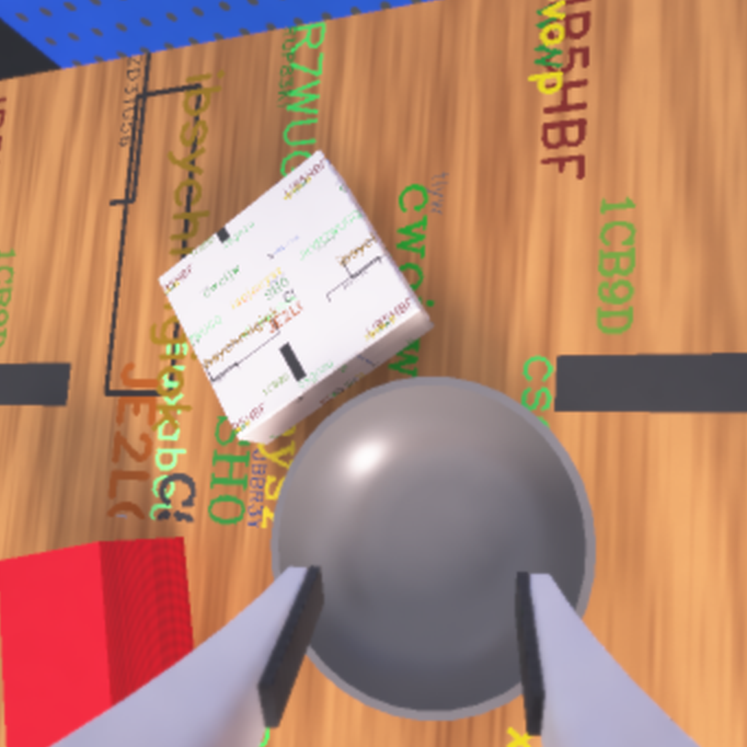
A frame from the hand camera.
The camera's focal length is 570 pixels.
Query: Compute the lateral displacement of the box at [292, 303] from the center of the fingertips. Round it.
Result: Left by 6 cm.
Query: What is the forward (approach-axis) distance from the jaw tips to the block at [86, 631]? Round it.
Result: Around 5 cm.
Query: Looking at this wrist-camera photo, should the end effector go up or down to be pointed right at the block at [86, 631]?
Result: Down.
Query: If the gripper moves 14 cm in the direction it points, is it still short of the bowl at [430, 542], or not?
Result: No.
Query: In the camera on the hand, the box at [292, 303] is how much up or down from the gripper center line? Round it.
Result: Up by 4 cm.
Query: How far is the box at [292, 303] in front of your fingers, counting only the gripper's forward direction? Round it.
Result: Around 12 cm.
